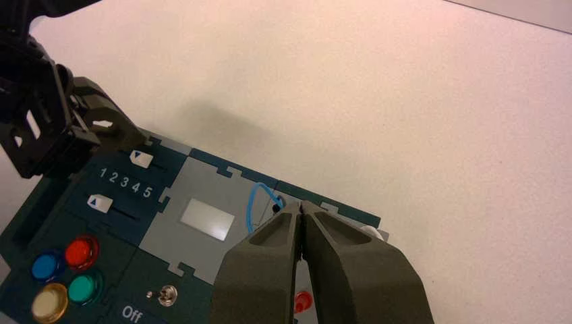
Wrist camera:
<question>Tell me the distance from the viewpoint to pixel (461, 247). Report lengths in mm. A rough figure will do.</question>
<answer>Around 311 mm.</answer>
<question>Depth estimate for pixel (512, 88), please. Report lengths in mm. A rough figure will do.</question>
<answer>Around 372 mm.</answer>
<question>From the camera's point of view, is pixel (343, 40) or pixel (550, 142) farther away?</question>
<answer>Pixel (343, 40).</answer>
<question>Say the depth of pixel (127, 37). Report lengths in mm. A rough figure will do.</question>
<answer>Around 499 mm.</answer>
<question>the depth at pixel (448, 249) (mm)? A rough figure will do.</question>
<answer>Around 311 mm.</answer>
